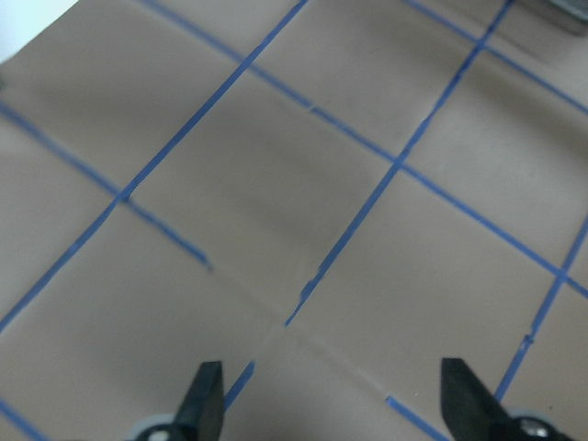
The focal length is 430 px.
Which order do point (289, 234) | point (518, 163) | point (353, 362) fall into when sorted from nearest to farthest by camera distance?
point (353, 362) < point (289, 234) < point (518, 163)

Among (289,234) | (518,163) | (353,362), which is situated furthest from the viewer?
(518,163)

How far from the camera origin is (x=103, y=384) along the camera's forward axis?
17.46 inches

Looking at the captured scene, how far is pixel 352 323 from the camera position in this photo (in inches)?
19.02

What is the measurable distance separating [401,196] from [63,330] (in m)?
0.414

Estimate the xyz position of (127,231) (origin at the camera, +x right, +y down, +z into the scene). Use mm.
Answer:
(-194, 11, 489)

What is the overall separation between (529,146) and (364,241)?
0.267m

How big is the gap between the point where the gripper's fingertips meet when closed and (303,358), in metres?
0.321

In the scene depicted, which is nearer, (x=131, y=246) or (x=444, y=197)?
(x=131, y=246)

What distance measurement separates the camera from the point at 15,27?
1.790 feet

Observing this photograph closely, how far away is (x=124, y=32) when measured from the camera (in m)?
0.563

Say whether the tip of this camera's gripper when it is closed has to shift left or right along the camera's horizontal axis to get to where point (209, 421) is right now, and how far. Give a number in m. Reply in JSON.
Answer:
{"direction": "left", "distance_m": 0.039}

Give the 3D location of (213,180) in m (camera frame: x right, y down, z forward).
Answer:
(-0.100, -0.050, 0.516)

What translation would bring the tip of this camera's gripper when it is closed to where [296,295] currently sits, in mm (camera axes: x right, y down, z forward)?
(-13, 26, 326)

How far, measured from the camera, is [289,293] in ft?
1.595

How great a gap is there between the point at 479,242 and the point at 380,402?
8.89 inches

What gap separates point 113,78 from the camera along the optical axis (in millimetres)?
542

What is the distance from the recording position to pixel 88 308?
462 mm

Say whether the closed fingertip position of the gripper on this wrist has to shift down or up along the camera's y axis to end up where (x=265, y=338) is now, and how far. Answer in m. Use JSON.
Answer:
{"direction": "down", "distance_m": 0.071}

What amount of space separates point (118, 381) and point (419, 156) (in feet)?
1.439

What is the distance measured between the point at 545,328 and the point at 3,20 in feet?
2.546

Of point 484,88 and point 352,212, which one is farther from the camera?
point 484,88

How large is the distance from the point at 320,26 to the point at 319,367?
17.74 inches

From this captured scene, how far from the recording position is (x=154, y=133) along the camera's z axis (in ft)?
1.726

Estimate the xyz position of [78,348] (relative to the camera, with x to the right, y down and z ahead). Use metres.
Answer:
(-0.231, 0.134, 0.451)

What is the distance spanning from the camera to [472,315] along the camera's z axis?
498 millimetres

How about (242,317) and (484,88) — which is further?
(484,88)
